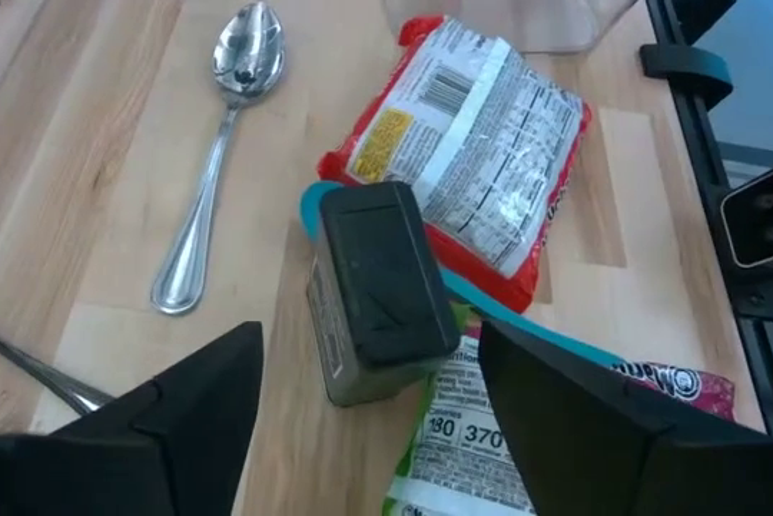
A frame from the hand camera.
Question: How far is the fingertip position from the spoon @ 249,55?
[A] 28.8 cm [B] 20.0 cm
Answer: [B]

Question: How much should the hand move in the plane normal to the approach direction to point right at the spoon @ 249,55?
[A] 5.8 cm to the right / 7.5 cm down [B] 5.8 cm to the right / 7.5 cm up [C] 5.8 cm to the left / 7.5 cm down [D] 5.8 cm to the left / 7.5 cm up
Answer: [D]

